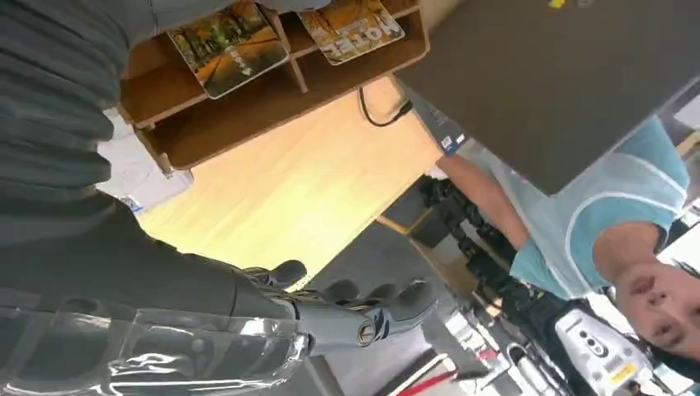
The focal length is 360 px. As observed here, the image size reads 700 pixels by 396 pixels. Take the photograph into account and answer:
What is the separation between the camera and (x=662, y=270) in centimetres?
68.4

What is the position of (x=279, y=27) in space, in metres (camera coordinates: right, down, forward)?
(-0.043, -0.105, 0.216)

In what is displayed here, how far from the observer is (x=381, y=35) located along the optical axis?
0.228 m

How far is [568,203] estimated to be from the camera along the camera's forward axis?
30.95 inches

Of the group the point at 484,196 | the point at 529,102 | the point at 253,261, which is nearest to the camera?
the point at 529,102

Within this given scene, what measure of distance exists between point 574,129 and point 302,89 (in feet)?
0.714

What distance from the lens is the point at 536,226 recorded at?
0.843 meters

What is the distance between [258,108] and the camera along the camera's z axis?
24.3 cm

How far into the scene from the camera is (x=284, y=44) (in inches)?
8.58

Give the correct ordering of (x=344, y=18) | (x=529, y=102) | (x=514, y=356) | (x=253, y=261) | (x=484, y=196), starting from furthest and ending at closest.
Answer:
(x=514, y=356), (x=484, y=196), (x=253, y=261), (x=529, y=102), (x=344, y=18)

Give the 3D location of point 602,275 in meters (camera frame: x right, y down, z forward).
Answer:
(0.547, 0.162, 0.770)

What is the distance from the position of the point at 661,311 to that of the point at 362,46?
2.561 feet

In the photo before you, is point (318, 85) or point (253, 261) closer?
point (318, 85)

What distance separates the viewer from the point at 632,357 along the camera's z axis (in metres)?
1.620

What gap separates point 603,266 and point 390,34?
784 mm

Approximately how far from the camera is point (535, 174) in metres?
0.291

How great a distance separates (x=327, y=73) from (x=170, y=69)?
10.3cm

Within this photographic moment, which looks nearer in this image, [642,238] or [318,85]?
[318,85]

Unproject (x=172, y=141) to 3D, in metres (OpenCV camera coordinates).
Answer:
(-0.120, -0.040, 0.239)

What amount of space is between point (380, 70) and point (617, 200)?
2.405 ft

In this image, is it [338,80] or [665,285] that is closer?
[338,80]

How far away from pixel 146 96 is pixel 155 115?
0.022 m

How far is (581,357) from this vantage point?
5.526ft
